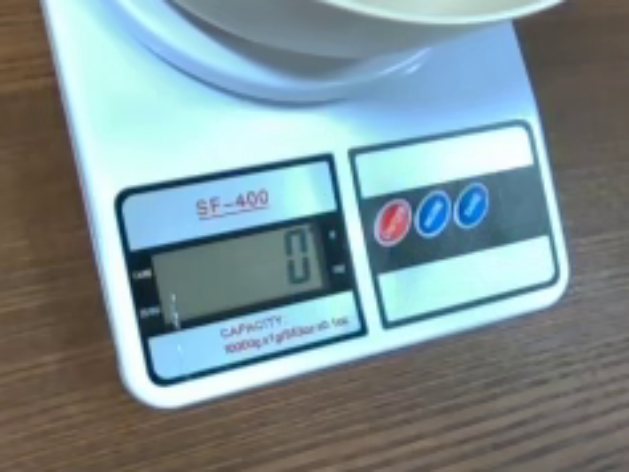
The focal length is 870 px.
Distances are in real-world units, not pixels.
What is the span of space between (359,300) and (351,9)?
0.107 m

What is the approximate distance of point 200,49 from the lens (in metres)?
0.234

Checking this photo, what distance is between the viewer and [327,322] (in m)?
0.257

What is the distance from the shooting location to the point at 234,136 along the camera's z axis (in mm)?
249

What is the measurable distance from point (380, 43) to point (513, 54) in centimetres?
10.5

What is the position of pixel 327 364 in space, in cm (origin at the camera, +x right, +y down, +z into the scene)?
(0.3, 3.8, 25.6)

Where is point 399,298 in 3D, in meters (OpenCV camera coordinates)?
(0.025, 0.019, 0.267)

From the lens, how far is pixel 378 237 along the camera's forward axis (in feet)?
0.869

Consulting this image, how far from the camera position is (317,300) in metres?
0.255

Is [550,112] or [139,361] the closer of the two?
[139,361]

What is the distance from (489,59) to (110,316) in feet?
0.488

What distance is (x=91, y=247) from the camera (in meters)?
0.250

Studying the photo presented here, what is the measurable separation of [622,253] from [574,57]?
0.246 feet

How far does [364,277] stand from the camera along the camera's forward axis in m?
0.262

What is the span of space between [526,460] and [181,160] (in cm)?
15.2

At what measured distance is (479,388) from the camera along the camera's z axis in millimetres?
289

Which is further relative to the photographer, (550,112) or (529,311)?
(550,112)

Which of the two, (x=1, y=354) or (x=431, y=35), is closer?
(x=431, y=35)

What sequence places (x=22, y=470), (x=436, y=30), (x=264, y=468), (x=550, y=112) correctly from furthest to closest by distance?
(x=550, y=112) → (x=264, y=468) → (x=22, y=470) → (x=436, y=30)

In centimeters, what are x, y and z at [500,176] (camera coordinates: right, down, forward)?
(5.9, -1.9, 28.4)

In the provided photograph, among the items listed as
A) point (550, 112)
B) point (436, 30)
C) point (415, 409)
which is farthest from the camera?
point (550, 112)

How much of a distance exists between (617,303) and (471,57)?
105 mm

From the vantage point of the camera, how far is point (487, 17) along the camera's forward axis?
0.615 feet
